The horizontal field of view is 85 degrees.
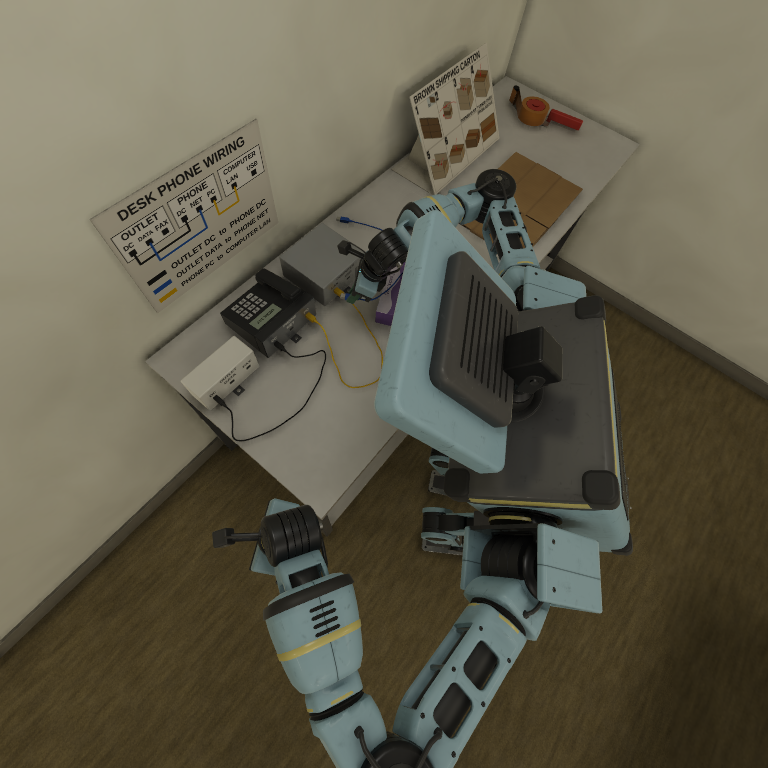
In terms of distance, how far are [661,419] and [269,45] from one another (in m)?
2.089

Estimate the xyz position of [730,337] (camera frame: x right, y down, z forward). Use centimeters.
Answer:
(163.0, -21.9, 197.1)

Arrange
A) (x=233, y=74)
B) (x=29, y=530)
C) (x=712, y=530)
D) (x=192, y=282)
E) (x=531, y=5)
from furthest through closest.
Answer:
(x=712, y=530) → (x=531, y=5) → (x=29, y=530) → (x=192, y=282) → (x=233, y=74)

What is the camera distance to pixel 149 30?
2.220ft

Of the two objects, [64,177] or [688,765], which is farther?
[688,765]

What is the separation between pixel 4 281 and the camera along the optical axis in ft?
2.399

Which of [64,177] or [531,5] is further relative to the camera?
[531,5]

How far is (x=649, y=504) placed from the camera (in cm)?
179.6

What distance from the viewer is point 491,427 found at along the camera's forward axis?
563mm

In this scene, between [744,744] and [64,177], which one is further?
[744,744]

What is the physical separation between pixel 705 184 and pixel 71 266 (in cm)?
208.4

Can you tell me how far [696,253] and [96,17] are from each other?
2.137 metres

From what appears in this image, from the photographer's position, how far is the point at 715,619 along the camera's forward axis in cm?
162.0

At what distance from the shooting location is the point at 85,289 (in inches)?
33.90

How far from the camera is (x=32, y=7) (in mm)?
557

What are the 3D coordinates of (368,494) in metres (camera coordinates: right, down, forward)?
(-0.064, 0.457, 1.732)

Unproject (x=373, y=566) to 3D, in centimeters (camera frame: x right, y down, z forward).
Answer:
(-4.1, 70.4, 161.7)

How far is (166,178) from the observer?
850 mm

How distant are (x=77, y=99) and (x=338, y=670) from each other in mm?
907

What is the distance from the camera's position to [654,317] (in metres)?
2.138

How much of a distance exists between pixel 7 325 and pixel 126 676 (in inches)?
50.45

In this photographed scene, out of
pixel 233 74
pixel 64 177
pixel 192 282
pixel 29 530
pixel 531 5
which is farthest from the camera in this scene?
pixel 531 5

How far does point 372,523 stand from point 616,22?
2.019m
